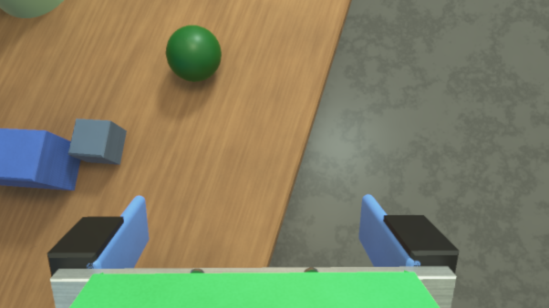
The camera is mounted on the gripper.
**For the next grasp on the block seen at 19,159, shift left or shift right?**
The answer is left.

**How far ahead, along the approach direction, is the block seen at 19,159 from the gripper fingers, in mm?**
89 mm along the approach axis.

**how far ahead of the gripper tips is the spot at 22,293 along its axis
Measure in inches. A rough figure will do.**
3 in along the approach axis.

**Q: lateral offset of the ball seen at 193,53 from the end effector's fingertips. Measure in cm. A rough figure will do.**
For the ball seen at 193,53: 4 cm to the left.

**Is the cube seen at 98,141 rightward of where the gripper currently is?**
no

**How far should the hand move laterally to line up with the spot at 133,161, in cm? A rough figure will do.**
It comes to 10 cm to the left.

